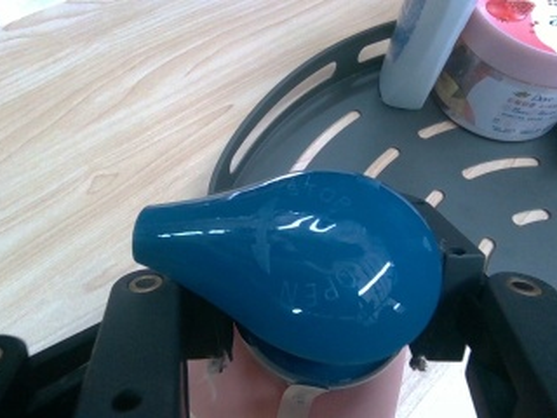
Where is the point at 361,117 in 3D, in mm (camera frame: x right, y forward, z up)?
(58, 267, 64)

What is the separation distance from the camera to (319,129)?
261 millimetres

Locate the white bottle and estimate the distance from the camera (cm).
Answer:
(425, 53), 22.1 cm

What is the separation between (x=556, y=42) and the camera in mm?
205

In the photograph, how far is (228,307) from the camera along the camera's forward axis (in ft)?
0.25

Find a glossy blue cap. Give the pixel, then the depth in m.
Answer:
(300, 262), 0.070 m

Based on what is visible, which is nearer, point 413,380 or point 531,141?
point 413,380

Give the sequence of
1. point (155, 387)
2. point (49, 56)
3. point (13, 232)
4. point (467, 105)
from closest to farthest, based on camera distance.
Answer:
point (155, 387)
point (13, 232)
point (467, 105)
point (49, 56)

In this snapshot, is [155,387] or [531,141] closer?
[155,387]

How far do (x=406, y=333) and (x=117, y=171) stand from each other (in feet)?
0.71

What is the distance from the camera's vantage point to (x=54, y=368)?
0.07 meters

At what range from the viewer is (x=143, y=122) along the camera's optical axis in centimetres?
26.1

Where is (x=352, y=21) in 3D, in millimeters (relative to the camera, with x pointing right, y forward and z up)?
(63, 323, 161)

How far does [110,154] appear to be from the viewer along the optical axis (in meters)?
0.25

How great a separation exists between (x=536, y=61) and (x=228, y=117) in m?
0.19

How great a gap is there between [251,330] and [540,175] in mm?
251

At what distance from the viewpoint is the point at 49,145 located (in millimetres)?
249

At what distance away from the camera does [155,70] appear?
0.29 metres

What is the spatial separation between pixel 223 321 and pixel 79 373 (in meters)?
0.03
